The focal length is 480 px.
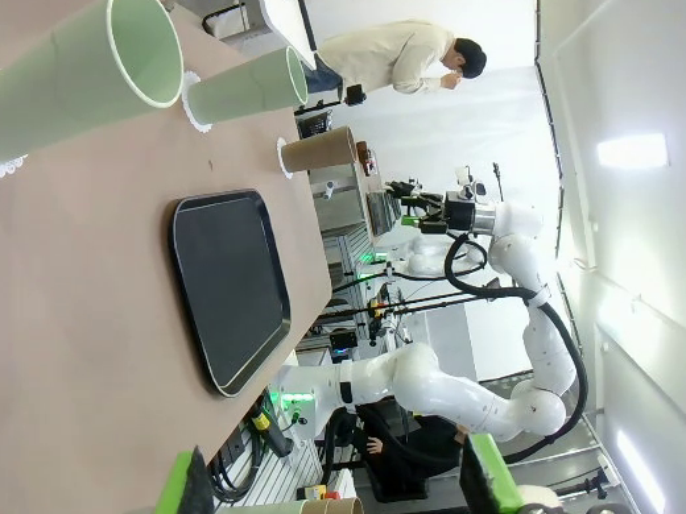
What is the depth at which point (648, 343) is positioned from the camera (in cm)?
312.1

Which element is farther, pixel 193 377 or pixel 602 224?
pixel 602 224

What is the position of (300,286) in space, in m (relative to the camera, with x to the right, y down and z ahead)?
(-0.100, 0.069, 1.110)

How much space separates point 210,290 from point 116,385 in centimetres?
26.0

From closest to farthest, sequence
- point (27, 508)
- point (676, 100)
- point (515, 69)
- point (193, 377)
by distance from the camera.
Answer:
1. point (27, 508)
2. point (193, 377)
3. point (676, 100)
4. point (515, 69)

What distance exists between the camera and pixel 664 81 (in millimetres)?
2416

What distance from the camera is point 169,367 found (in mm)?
491

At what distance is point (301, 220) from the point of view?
50.48 inches

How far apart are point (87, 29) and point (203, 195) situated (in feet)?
1.45

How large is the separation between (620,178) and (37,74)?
3835 millimetres

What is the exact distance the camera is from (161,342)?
48.7cm

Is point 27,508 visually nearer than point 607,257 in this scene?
Yes

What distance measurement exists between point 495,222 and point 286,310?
508mm

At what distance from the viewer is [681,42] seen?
2.13 m

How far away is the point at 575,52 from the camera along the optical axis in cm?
348.2

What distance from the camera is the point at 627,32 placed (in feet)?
8.75

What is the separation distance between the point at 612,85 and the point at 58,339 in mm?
3783

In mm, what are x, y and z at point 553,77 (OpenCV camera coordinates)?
(1827, -1590, 3708)

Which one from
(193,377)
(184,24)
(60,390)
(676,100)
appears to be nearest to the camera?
(60,390)

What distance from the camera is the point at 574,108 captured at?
12.378 feet

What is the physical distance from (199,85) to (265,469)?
81.2cm

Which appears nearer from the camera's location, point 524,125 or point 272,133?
point 272,133

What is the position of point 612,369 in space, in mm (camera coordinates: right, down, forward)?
(2447, 987, 3772)
